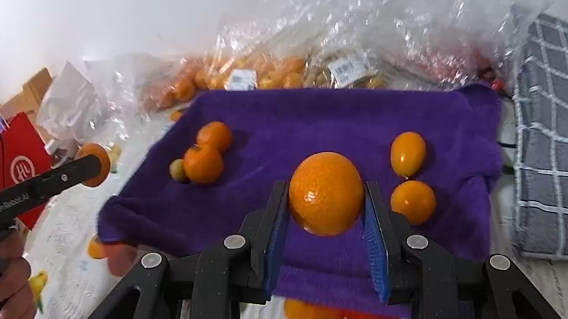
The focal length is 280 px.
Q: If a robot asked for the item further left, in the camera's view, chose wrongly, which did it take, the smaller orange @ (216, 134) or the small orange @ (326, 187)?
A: the small orange
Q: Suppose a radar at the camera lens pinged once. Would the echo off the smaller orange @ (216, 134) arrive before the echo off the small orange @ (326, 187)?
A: no
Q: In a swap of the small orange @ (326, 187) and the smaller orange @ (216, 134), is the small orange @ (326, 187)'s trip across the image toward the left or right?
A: left
